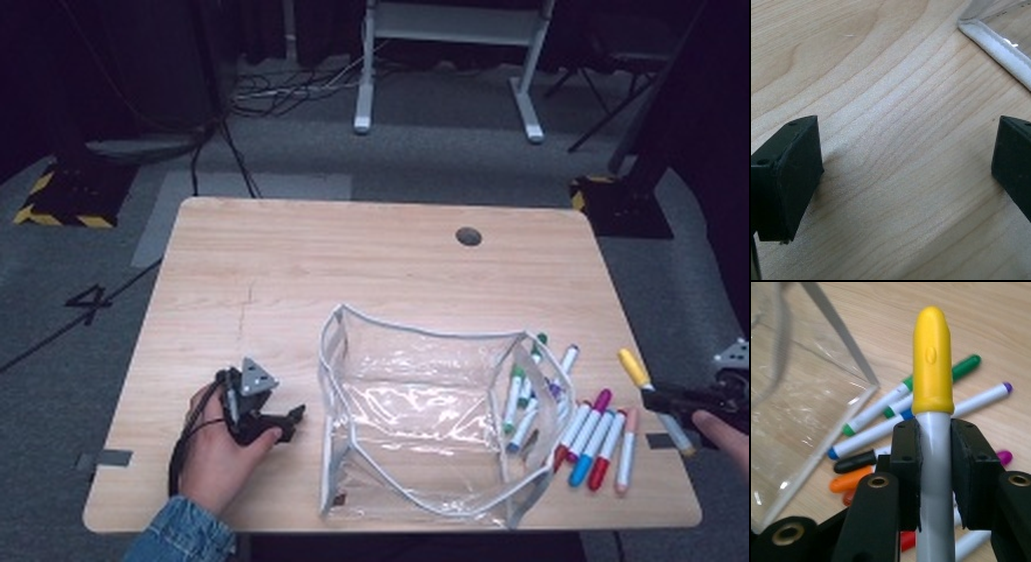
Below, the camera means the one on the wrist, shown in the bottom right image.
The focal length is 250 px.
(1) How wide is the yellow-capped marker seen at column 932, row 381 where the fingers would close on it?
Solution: About 1.9 centimetres, judging by the image.
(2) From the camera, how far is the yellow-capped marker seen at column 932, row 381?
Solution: It's roughly 11.8 centimetres from the lens.
